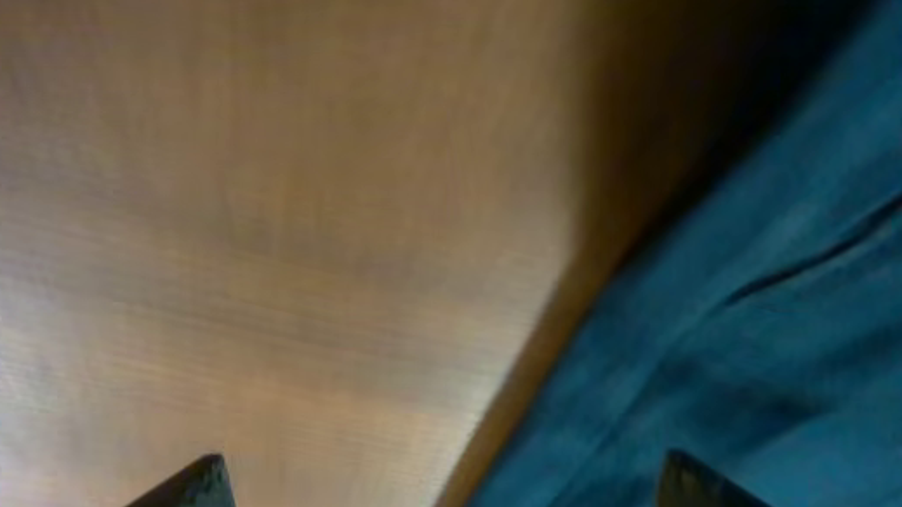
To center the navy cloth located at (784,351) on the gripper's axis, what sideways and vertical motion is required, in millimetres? 105mm right, 23mm down.
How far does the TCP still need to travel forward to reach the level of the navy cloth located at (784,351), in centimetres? Approximately 7.6cm.
